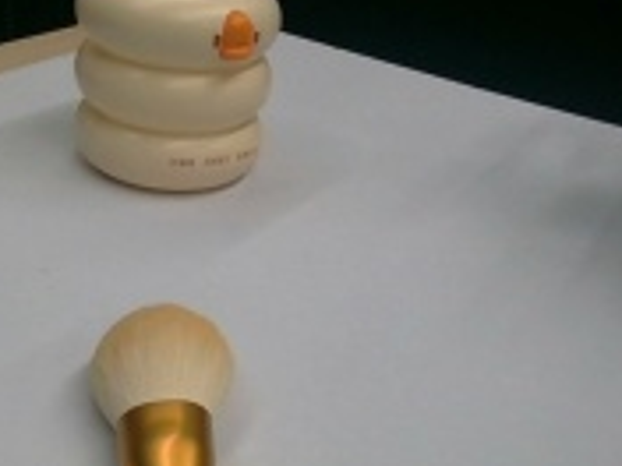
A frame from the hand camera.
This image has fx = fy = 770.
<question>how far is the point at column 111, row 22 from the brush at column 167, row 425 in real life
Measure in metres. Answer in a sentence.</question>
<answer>A straight line from the brush at column 167, row 425 to the point at column 111, row 22 would be 0.211 m long.</answer>
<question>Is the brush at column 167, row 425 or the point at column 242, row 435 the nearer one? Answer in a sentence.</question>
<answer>Of the point at column 242, row 435 and the brush at column 167, row 425, the one nearer the lens is the brush at column 167, row 425.</answer>
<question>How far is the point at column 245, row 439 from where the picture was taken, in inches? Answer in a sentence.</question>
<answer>The range from the camera to the point at column 245, row 439 is 10.0 in.</answer>
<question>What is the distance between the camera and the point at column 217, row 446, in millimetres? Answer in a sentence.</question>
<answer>The point at column 217, row 446 sits 248 mm from the camera.</answer>
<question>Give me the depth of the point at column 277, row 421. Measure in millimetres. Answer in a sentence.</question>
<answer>The range from the camera to the point at column 277, row 421 is 264 mm.</answer>
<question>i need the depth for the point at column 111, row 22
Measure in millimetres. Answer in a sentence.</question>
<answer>The point at column 111, row 22 appears at a camera distance of 353 mm.</answer>
